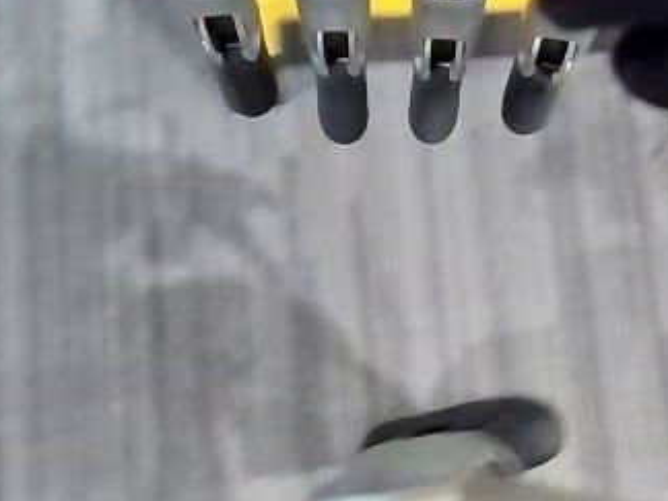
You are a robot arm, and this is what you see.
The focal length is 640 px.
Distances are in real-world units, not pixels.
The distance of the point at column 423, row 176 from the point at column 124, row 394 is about 33.3 cm.
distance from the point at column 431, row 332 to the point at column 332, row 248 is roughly 12.0 cm
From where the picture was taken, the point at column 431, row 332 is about 58.1 cm away.
